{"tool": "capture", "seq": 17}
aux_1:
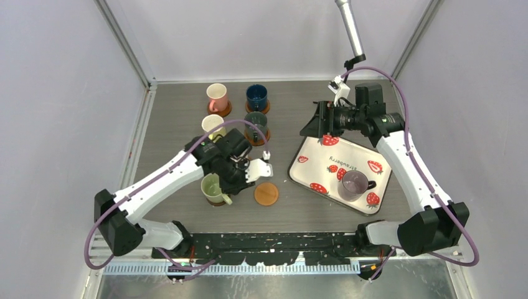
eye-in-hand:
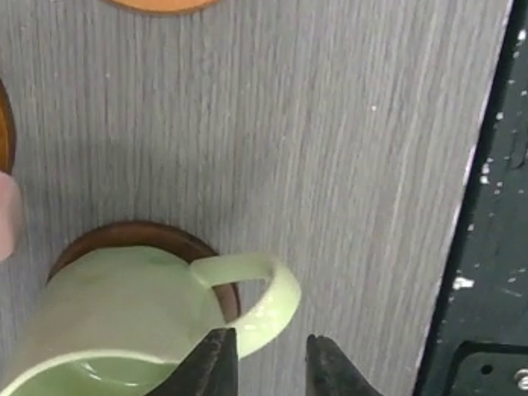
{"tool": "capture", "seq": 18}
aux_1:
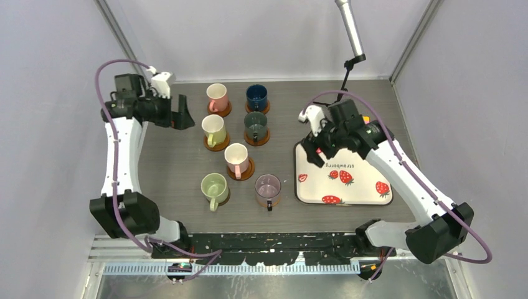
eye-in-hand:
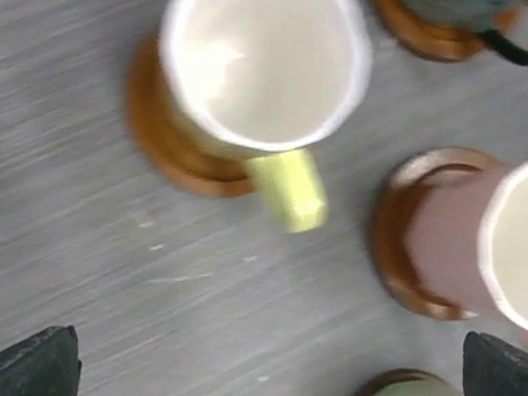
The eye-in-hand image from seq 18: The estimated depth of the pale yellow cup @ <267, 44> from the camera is 0.35 m.
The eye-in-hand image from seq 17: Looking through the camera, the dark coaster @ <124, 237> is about 0.29 m away.
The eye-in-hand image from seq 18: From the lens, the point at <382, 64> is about 0.42 m away.
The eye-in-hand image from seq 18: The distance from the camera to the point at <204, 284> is 0.39 m.
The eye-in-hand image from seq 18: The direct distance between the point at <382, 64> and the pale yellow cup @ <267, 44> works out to 0.10 m.
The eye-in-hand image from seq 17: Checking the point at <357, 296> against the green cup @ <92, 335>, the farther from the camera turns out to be the point at <357, 296>.
